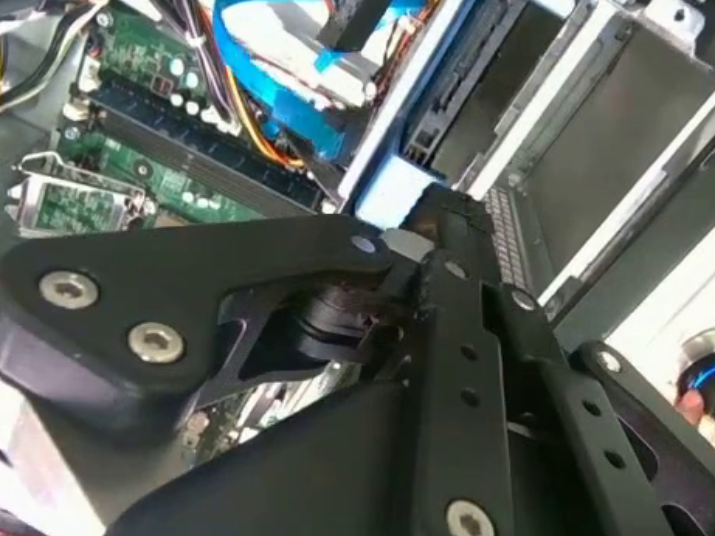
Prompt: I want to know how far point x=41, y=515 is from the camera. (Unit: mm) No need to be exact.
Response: 71mm

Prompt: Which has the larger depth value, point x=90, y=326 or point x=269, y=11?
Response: point x=269, y=11

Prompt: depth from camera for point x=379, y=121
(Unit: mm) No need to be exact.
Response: 205mm

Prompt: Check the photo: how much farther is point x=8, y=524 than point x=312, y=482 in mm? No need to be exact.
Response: 259mm

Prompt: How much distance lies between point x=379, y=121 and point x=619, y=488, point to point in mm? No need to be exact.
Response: 153mm

